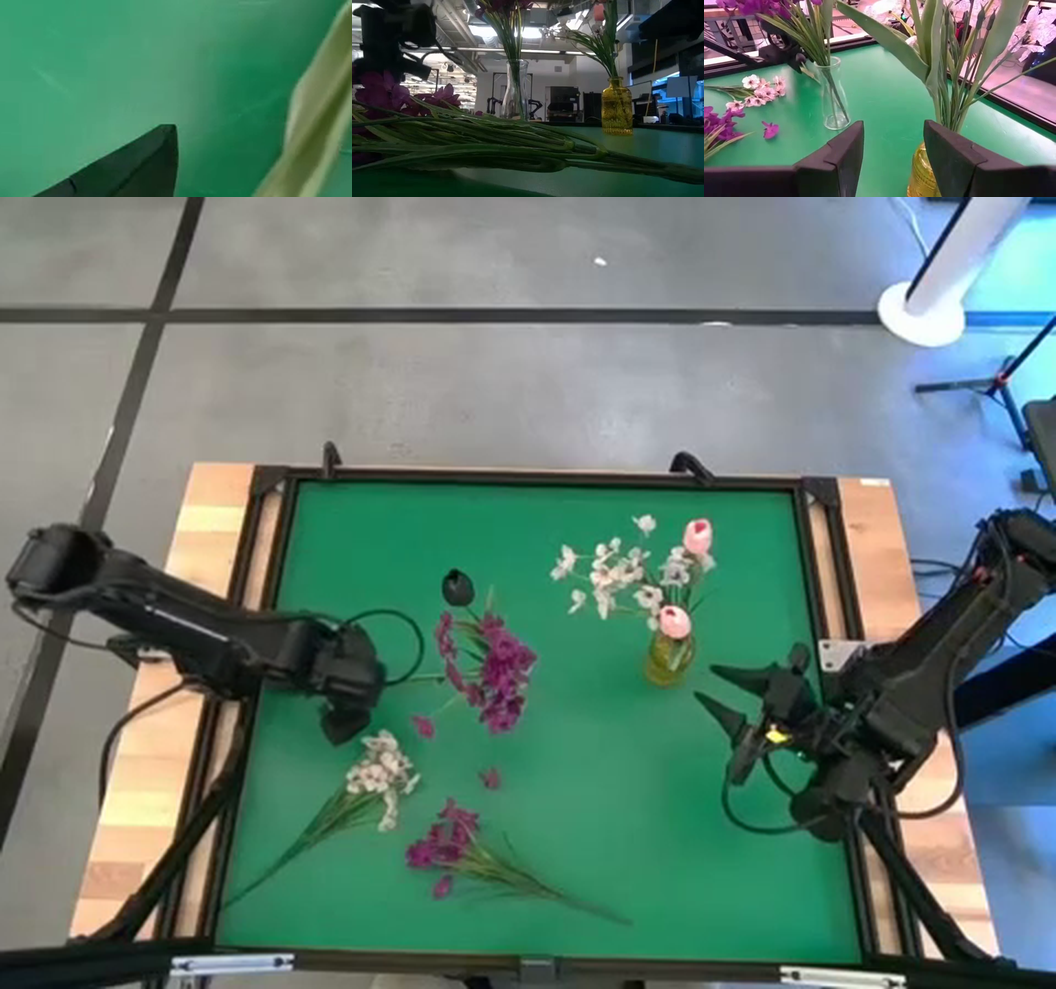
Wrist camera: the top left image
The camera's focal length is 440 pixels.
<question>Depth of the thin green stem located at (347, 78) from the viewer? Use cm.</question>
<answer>11.3 centimetres</answer>
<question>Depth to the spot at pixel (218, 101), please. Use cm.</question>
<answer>12.9 centimetres</answer>
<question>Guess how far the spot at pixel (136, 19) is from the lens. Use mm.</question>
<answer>130 millimetres</answer>
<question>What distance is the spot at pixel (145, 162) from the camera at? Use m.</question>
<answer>0.090 metres</answer>
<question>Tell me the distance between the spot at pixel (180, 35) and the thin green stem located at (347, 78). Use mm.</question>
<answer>48 millimetres</answer>
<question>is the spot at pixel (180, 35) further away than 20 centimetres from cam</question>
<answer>No</answer>
